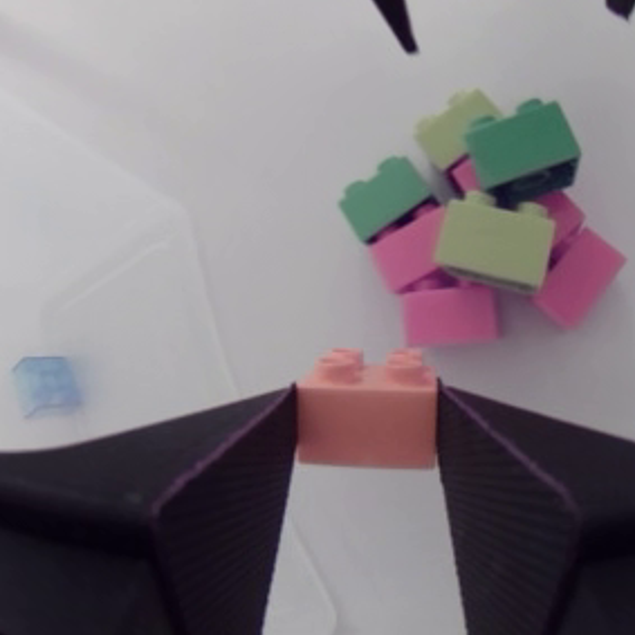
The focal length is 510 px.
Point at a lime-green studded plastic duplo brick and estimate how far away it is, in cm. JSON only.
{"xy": [492, 245], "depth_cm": 13.9}
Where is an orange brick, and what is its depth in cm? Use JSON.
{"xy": [364, 402], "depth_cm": 10.5}
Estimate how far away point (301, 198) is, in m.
0.231
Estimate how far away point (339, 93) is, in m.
0.234
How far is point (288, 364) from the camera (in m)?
0.220
